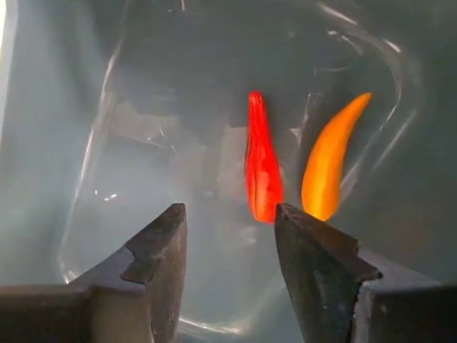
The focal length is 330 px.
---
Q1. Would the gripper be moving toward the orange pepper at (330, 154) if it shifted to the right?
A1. yes

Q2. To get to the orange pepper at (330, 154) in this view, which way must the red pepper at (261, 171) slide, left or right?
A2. right

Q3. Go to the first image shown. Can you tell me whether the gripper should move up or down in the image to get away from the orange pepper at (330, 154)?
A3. down

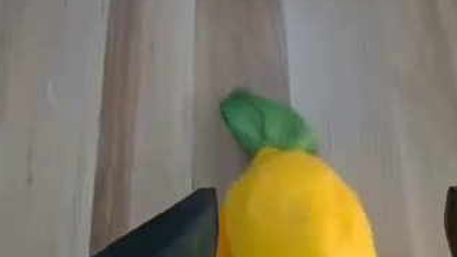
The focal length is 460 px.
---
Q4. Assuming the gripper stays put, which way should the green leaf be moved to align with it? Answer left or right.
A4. right

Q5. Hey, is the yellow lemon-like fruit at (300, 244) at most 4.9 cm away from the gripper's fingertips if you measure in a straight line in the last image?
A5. yes

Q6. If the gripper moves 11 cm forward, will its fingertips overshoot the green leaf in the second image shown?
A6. yes

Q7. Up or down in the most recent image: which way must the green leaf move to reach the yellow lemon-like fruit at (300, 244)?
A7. down

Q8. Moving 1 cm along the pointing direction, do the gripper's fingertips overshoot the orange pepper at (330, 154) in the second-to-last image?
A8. no

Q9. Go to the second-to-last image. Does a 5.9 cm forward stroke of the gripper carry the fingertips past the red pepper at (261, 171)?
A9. yes

